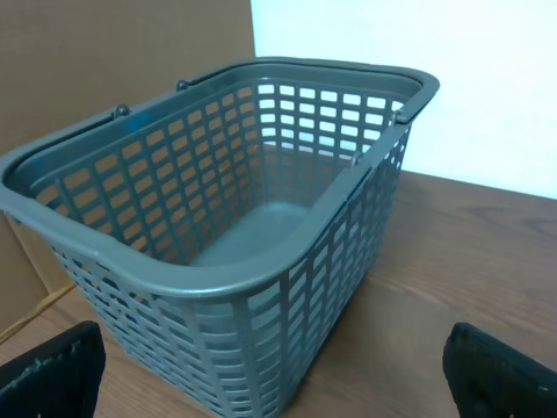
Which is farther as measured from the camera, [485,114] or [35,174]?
[485,114]

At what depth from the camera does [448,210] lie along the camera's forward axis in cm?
68.9

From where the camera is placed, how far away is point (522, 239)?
61.4cm

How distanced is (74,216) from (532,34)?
0.707 meters

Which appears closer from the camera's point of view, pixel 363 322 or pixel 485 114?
pixel 363 322

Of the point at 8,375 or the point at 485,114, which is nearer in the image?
the point at 8,375

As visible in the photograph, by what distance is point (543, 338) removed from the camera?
464 mm

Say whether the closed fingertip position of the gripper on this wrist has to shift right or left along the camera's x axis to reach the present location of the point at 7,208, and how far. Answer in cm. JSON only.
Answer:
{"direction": "left", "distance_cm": 18.7}

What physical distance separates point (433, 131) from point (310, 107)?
0.308 metres

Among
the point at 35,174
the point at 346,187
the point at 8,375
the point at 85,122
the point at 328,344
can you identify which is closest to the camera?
the point at 8,375

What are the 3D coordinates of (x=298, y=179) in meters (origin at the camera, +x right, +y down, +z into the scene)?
(0.034, -0.050, 0.638)

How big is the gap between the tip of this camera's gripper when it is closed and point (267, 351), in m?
0.208

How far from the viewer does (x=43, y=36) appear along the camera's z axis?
0.457m

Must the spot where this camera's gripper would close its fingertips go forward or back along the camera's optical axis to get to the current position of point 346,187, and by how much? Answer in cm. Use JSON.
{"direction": "forward", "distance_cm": 16.0}

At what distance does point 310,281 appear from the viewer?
0.295 m

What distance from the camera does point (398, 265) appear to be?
584 mm

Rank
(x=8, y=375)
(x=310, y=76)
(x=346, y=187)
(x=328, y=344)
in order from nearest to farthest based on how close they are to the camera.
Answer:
(x=8, y=375), (x=346, y=187), (x=328, y=344), (x=310, y=76)

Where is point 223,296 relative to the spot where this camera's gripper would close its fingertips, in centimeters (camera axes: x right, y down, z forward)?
(-2.5, 1.0, 9.4)

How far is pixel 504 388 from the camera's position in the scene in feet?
0.234

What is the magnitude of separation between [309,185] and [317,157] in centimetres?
5.5

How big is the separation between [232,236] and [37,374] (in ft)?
1.813

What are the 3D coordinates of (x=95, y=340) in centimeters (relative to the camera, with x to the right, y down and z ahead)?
(-4.6, 3.3, 9.3)

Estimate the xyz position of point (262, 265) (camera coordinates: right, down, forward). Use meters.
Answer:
(-0.008, 0.029, 0.197)

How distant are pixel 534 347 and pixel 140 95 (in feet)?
2.148

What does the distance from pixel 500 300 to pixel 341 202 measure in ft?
1.315

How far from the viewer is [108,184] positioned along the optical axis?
0.417 m

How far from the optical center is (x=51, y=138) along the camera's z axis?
35.9 cm
